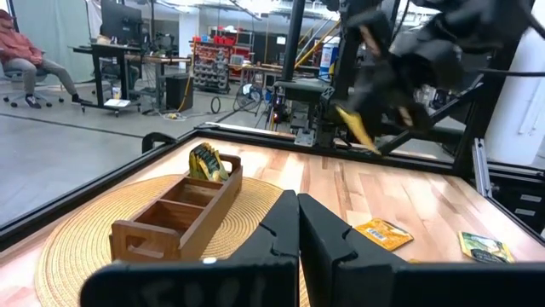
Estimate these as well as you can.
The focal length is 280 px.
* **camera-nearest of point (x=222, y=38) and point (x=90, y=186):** Point (x=90, y=186)
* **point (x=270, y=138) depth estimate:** 0.775 m
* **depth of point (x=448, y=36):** 0.334 m
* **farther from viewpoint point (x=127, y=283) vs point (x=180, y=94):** Point (x=180, y=94)
